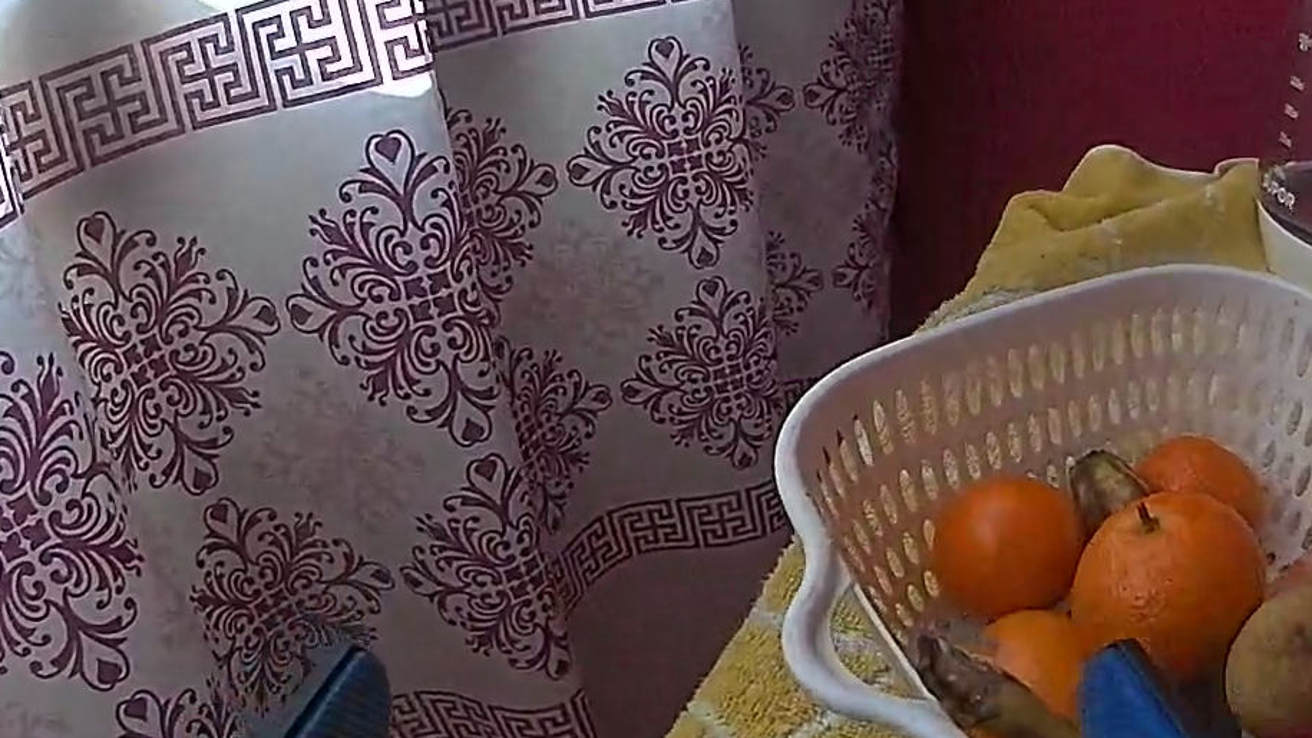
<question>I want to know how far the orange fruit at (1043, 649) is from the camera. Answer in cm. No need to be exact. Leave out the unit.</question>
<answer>17</answer>
